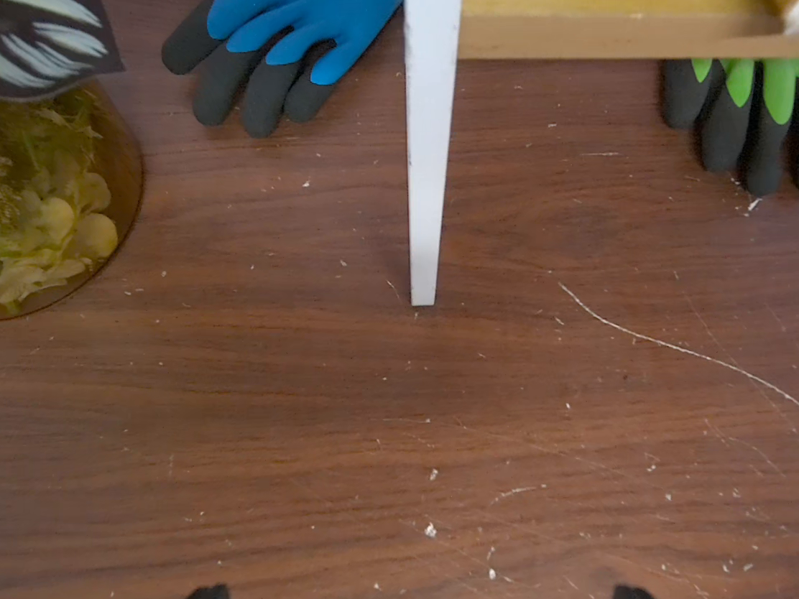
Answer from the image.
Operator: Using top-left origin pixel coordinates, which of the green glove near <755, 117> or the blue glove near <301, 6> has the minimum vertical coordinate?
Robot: the blue glove
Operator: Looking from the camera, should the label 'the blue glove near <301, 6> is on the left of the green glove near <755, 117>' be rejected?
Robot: no
